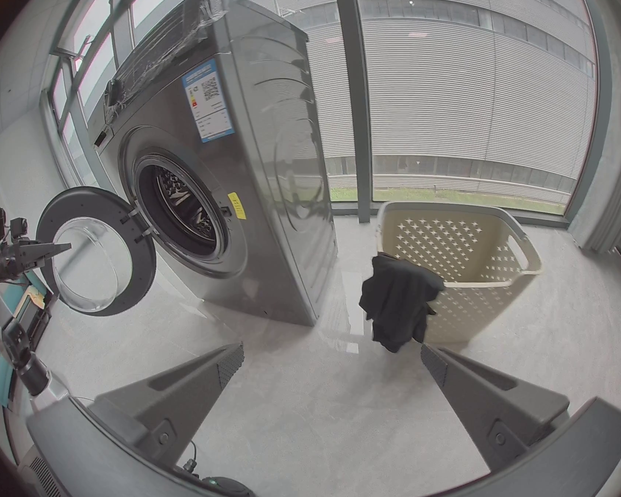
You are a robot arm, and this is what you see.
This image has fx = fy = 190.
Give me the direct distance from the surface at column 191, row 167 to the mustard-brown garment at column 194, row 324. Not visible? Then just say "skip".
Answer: skip
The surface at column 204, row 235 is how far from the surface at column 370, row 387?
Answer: 0.692 meters
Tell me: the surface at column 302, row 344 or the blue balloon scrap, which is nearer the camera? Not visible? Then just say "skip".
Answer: skip
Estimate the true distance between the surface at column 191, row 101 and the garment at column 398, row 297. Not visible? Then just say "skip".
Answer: 0.469 meters
